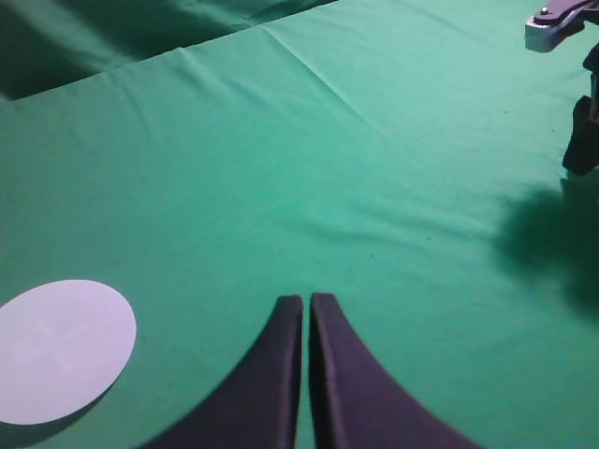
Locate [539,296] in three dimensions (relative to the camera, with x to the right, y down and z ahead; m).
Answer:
(0.184, 0.068, 0.355)

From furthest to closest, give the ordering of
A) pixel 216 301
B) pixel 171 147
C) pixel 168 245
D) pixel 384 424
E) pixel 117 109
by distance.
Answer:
pixel 117 109
pixel 171 147
pixel 168 245
pixel 216 301
pixel 384 424

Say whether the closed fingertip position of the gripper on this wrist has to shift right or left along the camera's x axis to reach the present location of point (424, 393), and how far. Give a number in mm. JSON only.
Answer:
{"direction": "right", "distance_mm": 82}

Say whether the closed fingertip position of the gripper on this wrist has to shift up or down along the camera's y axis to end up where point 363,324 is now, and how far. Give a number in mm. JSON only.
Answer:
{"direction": "down", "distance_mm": 57}

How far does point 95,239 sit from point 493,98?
455mm

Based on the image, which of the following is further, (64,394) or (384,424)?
(64,394)

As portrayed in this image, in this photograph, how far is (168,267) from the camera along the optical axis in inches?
15.92

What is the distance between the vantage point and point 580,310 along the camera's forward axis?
1.133ft

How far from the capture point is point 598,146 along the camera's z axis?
383mm

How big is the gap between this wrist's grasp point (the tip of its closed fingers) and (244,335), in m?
0.246

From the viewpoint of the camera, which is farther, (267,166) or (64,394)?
(267,166)

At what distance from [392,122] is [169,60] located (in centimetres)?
34.2

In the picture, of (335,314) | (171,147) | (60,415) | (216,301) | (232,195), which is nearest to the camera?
(335,314)

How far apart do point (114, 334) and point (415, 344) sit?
228 millimetres

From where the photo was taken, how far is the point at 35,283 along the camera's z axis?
40.3 centimetres

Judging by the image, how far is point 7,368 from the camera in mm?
338

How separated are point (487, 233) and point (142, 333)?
0.298 metres

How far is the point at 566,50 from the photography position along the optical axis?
595 millimetres

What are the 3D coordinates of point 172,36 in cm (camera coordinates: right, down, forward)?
(-19.1, -26.0, 70.0)

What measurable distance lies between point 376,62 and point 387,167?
0.211 metres

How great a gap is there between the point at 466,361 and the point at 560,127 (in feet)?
0.976

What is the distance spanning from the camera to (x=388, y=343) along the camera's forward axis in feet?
1.114

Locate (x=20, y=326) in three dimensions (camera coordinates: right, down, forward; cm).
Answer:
(-21.7, 9.2, 36.1)

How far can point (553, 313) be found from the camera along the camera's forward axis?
1.131 ft

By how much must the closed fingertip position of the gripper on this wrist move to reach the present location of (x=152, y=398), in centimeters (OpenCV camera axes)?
(-10.6, 10.2, 20.5)

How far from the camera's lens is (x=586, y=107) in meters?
0.380

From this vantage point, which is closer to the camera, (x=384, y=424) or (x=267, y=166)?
(x=384, y=424)
